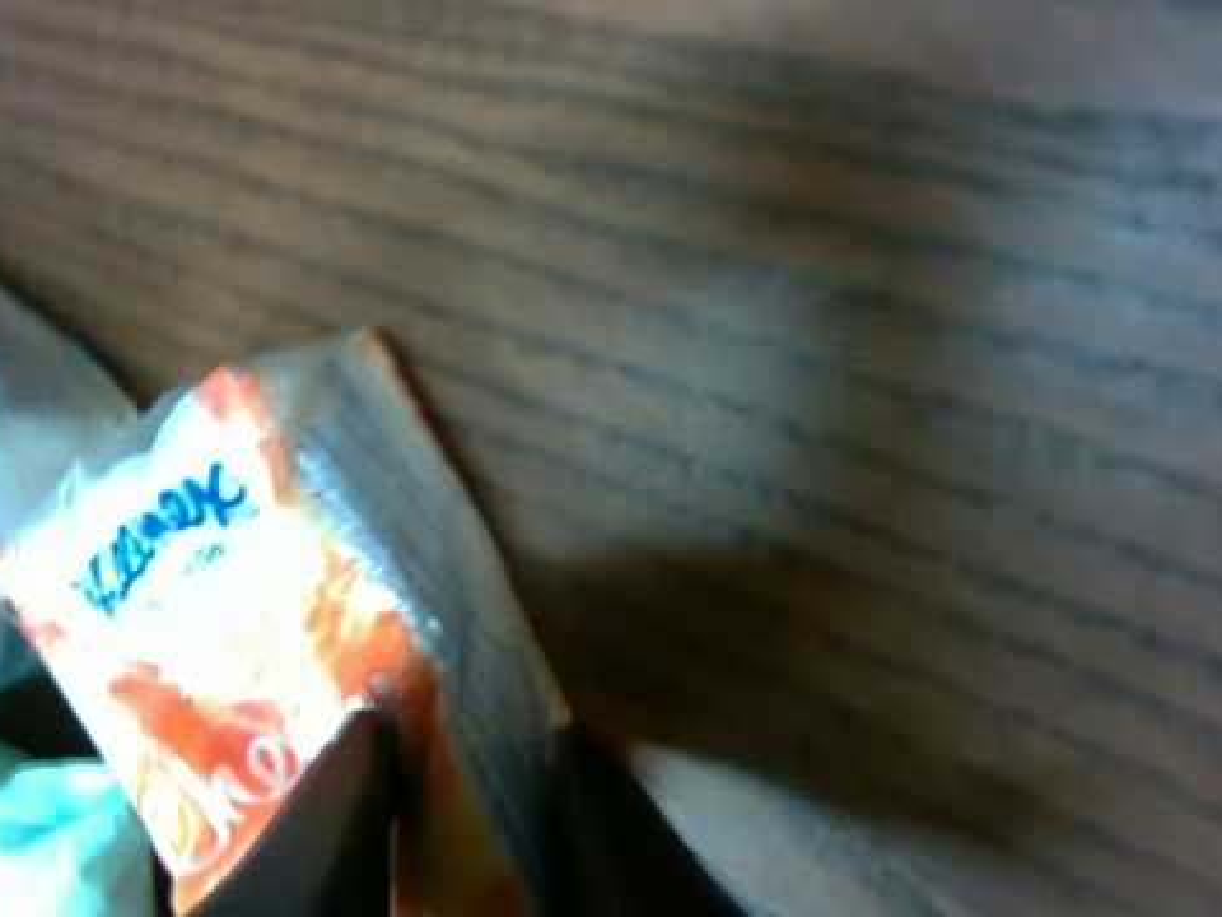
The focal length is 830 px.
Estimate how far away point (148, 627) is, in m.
0.10
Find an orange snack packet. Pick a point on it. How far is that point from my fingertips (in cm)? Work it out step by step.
Where the fingertips would meet: at (495, 758), depth ~ 9.5 cm
Orange snack packet: at (253, 582), depth ~ 8.9 cm
Forward = object depth - fingertip depth = 8.9 - 9.5 = -0.6 cm
Right of the fingertips ~ -2.6 cm
Down from the fingertips ~ -2.1 cm
Total distance = sqrt(forward**2 + right**2 + down**2) = sqrt((-0.6)**2 + (-2.6)**2 + (-2.1)**2) = 3.4 cm
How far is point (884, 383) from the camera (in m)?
0.09
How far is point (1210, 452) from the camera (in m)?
0.08
